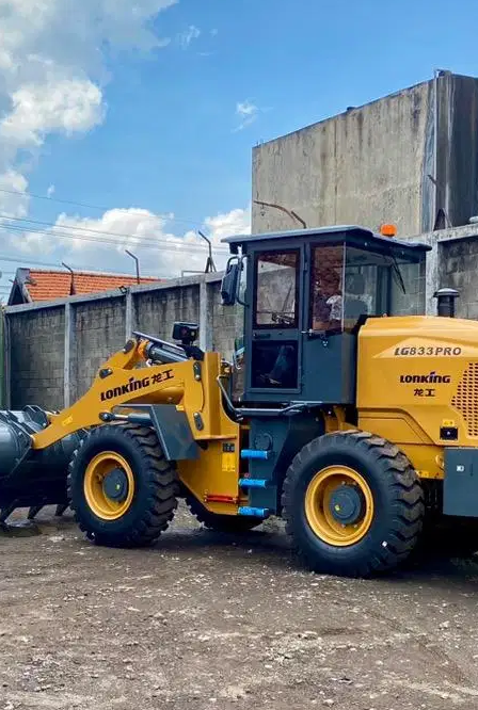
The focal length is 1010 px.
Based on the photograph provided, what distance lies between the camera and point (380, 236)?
8.34 meters

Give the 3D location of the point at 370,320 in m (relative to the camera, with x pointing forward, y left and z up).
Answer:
(8.09, -1.06, 0.28)

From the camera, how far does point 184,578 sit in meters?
7.55

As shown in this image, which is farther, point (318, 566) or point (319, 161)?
point (319, 161)

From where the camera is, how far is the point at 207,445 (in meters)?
8.92

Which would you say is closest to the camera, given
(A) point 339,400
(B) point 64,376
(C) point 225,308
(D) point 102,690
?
(D) point 102,690

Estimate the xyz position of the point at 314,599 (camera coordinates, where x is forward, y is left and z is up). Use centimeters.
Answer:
(677, -51, -165)

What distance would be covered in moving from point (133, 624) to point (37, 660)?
875mm

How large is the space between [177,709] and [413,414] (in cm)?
359

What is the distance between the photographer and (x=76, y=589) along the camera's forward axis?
282 inches

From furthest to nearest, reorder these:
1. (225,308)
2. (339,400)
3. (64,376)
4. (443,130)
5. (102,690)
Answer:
1. (443,130)
2. (64,376)
3. (225,308)
4. (339,400)
5. (102,690)

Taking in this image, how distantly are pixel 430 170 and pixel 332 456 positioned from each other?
16.1 metres

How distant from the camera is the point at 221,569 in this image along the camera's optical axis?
795 centimetres

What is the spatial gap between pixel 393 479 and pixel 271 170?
68.4ft

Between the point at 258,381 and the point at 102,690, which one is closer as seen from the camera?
the point at 102,690

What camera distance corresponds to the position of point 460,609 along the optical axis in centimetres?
667

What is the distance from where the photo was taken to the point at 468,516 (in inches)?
285

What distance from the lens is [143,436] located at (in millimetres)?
8905

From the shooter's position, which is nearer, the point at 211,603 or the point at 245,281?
the point at 211,603

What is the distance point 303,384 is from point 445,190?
50.7ft

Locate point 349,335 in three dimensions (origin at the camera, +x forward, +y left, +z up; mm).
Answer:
(7981, -878, 157)

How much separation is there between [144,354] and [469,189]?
603 inches

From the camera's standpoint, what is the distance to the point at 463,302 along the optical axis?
35.2ft
